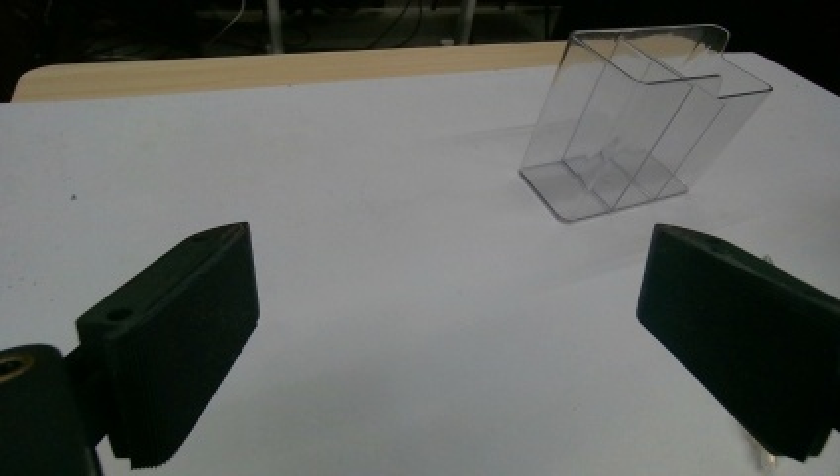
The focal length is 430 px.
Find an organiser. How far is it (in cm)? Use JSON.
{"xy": [634, 123], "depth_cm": 23.2}
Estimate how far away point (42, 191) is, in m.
0.24
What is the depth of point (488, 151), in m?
0.33
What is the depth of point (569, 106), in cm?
25.5
